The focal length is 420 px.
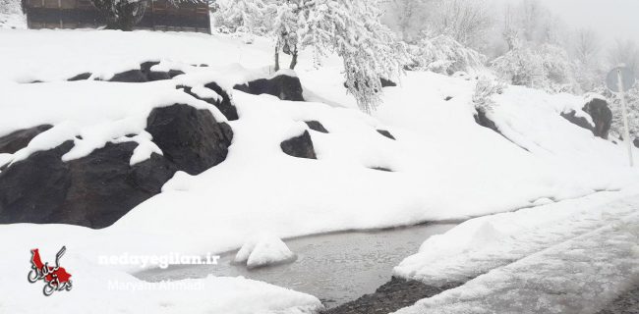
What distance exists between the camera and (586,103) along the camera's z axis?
107 feet

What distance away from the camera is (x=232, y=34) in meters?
35.3

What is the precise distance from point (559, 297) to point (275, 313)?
9.22 feet

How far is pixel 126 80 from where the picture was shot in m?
15.8

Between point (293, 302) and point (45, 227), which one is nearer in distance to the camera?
point (293, 302)

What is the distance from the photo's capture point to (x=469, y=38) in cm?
4997

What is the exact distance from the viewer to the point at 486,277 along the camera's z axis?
476 centimetres

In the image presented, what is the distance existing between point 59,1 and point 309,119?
21.1 m

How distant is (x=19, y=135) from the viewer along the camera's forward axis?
10.5 meters

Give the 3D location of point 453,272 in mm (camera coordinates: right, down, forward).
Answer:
(1690, 1455, 5258)

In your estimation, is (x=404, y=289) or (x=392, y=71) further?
(x=392, y=71)

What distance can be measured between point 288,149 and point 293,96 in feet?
18.6

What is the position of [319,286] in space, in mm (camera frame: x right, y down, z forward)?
(-7, 1914, 6180)

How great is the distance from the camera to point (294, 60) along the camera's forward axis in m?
20.5

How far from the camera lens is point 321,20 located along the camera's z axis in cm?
1778

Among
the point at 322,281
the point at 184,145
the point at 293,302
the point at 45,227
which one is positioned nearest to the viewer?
the point at 293,302

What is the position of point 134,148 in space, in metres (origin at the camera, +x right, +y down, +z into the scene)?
(-4.85, -0.22, 10.92)

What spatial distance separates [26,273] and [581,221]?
8.50 metres

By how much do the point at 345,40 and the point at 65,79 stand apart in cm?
1137

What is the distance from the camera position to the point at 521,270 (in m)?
4.93

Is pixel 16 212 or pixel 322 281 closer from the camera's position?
pixel 322 281

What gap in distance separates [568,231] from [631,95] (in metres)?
40.2

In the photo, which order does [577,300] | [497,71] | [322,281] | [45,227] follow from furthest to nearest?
1. [497,71]
2. [45,227]
3. [322,281]
4. [577,300]
